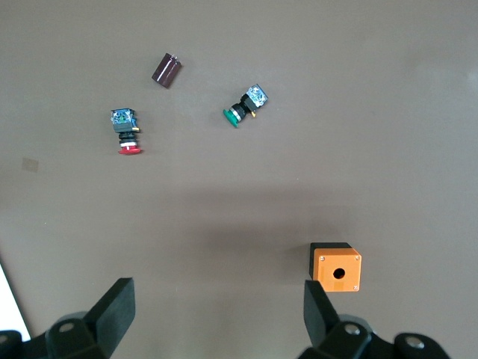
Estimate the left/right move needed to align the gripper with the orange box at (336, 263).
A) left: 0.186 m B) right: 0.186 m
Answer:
B)
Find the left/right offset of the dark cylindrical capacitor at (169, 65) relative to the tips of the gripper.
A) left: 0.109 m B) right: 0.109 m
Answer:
A)
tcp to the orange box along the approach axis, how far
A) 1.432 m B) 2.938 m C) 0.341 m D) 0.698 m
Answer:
C)
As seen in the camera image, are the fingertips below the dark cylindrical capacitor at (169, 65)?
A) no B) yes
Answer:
B)
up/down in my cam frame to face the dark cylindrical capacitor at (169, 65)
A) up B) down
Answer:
A)
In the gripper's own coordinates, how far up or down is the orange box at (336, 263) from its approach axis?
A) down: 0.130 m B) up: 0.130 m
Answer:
A)
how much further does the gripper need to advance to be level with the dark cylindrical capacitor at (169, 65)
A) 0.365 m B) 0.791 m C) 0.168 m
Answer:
A)
